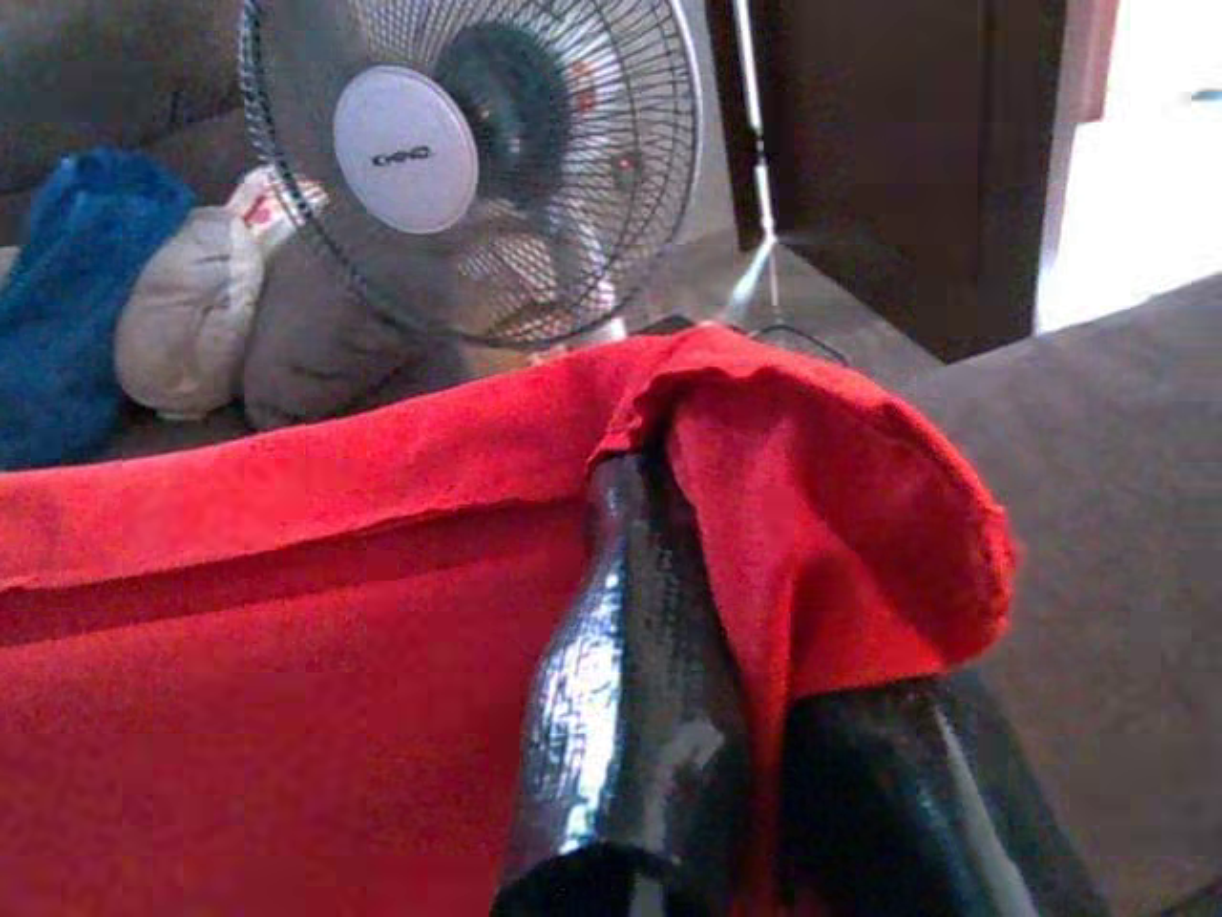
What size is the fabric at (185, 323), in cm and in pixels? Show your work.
Physical size ≈ 27.0 cm
Edge pixels: (164, 415), (213, 209)
Apparent size = √((213 − 164)² + (415 − 209)²) = 212 px
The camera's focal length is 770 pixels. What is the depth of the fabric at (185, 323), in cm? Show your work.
Distance from the camera = focal length × physical size / apparent size = 770 × 27.0 / 212 = 98.1 cm
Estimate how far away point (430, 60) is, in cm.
50.6
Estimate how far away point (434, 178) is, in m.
0.49
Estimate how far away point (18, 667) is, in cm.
10.5
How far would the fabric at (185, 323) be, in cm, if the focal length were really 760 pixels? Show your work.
Distance from the camera = focal length × physical size / apparent size = 760 × 27.0 / 212 = 96.8 cm
